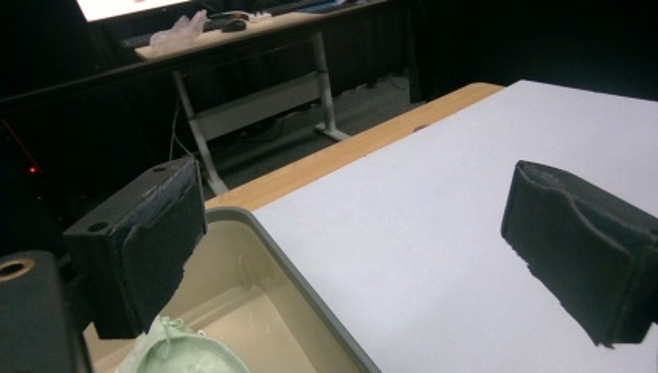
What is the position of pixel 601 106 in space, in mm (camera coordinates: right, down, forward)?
(430, -127, 527)

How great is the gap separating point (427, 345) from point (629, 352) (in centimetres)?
13.2

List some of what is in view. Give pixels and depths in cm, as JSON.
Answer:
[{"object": "bin", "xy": [281, 264], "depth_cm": 22.2}, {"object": "cloth", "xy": [180, 352], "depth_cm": 22.0}]

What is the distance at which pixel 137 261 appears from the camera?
0.219 ft

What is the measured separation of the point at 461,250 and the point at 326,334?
0.605 feet

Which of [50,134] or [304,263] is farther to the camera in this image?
[50,134]

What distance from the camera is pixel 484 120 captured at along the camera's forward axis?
54.0 centimetres

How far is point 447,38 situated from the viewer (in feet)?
4.52

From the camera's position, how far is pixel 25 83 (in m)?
1.24

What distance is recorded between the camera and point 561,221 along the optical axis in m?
0.07

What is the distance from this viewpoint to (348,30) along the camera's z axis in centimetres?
239.5

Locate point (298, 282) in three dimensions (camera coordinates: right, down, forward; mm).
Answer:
(-18, 57, 203)

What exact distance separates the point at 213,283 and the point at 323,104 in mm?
1761

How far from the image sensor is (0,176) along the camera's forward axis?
1.10m

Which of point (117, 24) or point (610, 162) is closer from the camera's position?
point (610, 162)

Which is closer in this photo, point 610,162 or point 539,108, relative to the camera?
point 610,162

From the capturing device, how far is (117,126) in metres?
1.47

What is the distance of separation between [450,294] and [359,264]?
0.279 feet
